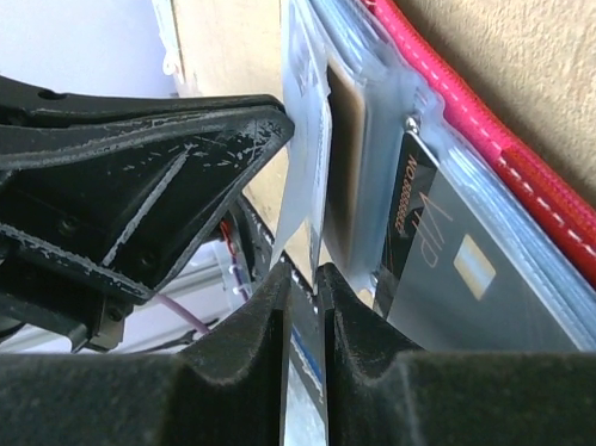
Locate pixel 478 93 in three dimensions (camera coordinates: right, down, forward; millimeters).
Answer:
(33, -24, 85)

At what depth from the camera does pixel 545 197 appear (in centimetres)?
6.8

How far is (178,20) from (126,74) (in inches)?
10.36

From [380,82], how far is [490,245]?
0.115 ft

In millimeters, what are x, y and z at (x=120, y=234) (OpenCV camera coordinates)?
(-60, 4, 160)

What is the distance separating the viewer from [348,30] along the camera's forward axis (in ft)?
0.299

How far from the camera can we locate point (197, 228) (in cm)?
17.0

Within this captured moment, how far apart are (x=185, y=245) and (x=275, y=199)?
0.377 feet

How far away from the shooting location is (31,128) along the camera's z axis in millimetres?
142

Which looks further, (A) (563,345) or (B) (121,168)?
(B) (121,168)

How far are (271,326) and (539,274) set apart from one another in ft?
0.163

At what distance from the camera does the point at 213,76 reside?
349 millimetres

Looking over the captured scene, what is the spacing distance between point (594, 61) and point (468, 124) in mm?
20

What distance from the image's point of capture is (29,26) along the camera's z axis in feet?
1.934

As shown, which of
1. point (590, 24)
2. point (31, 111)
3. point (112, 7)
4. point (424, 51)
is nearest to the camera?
point (590, 24)

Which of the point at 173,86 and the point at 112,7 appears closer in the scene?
the point at 112,7

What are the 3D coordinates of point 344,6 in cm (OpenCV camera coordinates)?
(0.9, -4.4, 9.4)

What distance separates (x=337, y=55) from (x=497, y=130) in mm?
36

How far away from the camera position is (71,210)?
0.509ft

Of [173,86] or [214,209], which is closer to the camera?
[214,209]

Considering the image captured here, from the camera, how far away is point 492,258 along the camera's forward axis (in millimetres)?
77

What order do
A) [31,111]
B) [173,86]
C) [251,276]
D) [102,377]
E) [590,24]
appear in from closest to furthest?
1. [102,377]
2. [590,24]
3. [31,111]
4. [251,276]
5. [173,86]

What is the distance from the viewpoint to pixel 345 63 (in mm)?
91
